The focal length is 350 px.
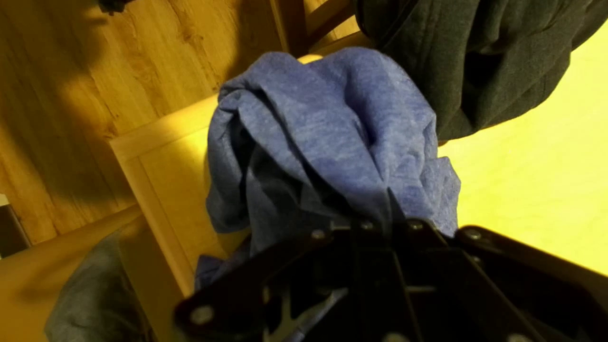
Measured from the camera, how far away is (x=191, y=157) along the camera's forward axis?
30.6 cm

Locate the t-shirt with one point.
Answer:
[332, 124]

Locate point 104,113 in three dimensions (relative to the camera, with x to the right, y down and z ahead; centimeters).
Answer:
(-62.4, -17.9, 107.6)

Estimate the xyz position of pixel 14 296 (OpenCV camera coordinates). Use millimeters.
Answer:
(-529, 227, 633)

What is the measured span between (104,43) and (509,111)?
1141 millimetres

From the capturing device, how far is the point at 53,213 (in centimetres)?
110.5

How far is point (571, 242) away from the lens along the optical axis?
33.9 cm

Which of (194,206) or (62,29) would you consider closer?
(194,206)

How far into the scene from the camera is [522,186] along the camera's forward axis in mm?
332

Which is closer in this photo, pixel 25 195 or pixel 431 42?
pixel 431 42

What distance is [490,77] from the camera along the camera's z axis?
258mm

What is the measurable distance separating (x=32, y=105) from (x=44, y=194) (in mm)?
275

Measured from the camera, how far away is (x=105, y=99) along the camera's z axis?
107.2 cm

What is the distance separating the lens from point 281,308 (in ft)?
0.340

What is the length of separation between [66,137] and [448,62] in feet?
3.928

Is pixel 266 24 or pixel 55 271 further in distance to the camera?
pixel 266 24

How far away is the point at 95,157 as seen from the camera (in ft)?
3.576

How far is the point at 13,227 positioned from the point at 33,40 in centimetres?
57.4
